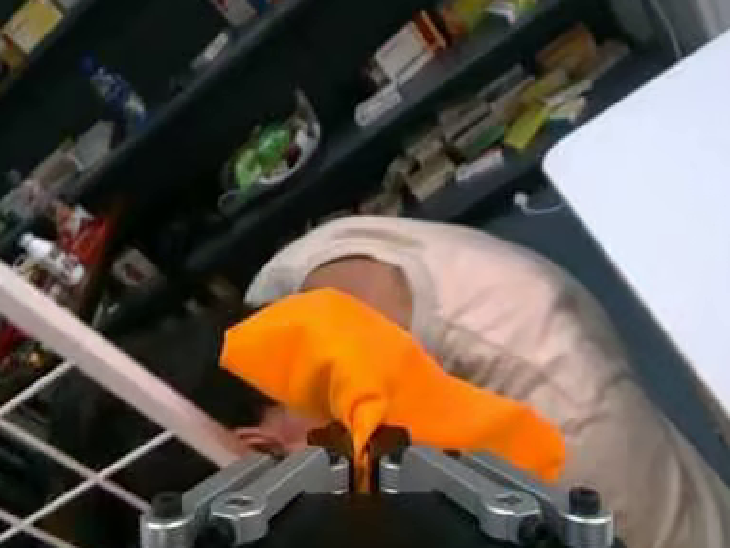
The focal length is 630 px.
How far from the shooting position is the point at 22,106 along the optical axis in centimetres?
169.8

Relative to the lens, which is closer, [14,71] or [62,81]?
[14,71]

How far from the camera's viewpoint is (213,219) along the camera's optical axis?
1.819 m

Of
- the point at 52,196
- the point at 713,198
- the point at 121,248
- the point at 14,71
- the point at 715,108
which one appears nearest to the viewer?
the point at 713,198

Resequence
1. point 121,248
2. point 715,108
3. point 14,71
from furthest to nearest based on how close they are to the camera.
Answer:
1. point 121,248
2. point 14,71
3. point 715,108

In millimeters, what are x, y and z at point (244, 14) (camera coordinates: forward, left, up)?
(1631, 316, 671)

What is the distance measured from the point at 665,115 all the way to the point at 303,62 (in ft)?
4.378

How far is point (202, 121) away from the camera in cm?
179.6

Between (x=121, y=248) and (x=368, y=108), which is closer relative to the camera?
(x=368, y=108)

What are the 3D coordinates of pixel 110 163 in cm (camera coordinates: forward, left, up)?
(160.0, 66.3, 28.5)

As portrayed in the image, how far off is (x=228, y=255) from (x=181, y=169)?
32.4 centimetres

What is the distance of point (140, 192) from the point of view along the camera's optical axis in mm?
1890

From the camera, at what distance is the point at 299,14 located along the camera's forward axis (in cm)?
167.1

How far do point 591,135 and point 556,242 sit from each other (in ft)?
3.410

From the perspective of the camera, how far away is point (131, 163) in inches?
72.26

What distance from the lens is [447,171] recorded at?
183.8 centimetres

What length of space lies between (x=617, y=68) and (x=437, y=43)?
500mm

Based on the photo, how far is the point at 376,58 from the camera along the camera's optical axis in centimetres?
166.6

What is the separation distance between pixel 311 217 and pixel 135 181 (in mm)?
548

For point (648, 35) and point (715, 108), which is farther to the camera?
point (648, 35)

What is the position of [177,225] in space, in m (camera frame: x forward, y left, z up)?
(1.844, 0.560, 0.144)

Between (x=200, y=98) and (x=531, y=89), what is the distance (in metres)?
0.925

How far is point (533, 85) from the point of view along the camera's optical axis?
1790 mm
